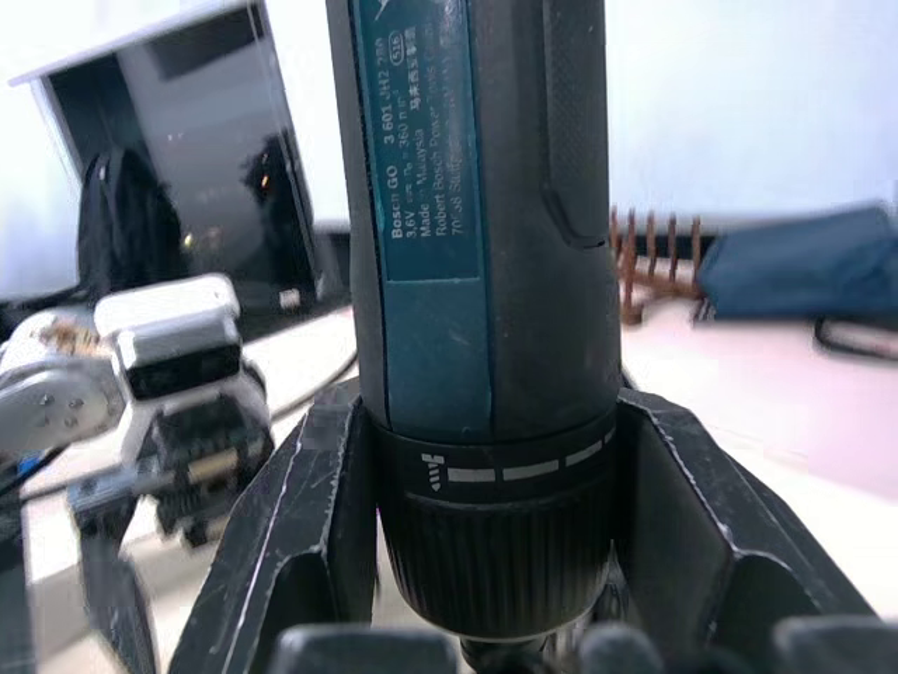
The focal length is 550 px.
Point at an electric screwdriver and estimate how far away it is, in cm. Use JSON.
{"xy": [472, 98], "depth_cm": 6.1}
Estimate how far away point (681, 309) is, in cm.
63.9
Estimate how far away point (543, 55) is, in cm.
6.1
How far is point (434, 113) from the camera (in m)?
0.06
